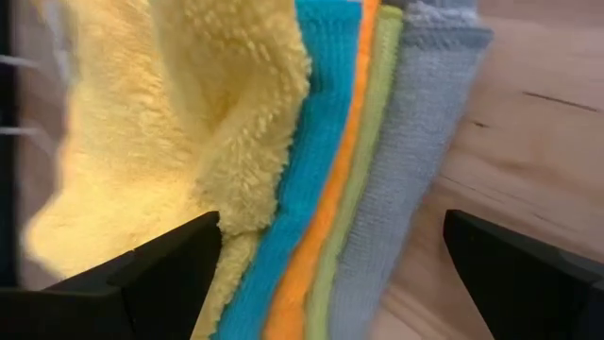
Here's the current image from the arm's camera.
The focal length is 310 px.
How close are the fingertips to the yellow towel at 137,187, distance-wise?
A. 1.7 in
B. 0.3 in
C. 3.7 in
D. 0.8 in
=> C. 3.7 in
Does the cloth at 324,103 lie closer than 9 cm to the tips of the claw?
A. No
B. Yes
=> B. Yes
